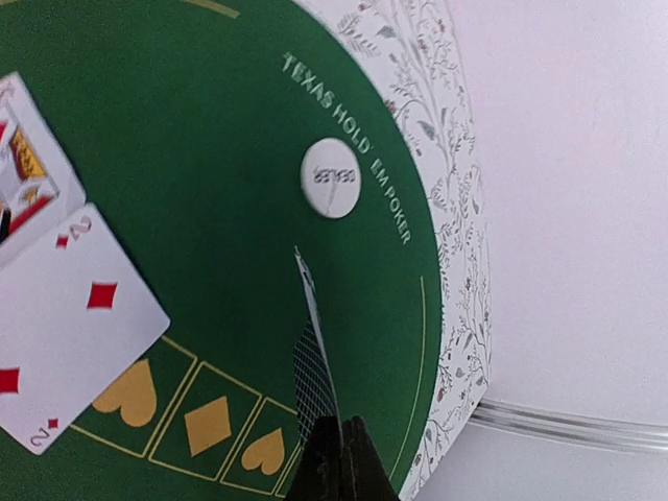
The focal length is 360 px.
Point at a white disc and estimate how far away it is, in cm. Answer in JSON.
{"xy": [330, 169], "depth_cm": 20.5}
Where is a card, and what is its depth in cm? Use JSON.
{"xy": [81, 313], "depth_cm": 10.8}
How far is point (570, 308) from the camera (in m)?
0.377
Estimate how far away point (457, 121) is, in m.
0.359
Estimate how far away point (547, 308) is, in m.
0.398
